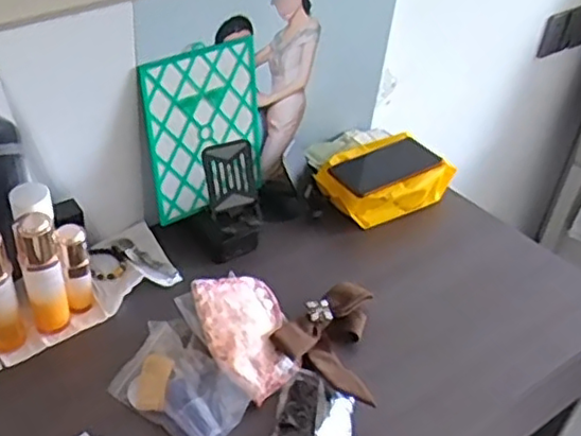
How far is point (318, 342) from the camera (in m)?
0.74
